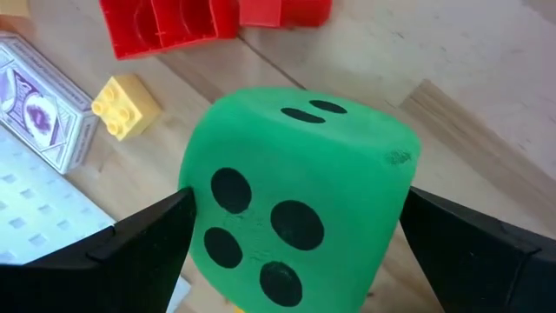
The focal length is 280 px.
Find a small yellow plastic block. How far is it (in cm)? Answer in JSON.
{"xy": [126, 103], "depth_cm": 18.0}
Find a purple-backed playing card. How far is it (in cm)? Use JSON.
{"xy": [48, 91], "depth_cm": 20.0}
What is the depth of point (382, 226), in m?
0.076
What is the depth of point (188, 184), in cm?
10.6
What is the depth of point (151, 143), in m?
0.209
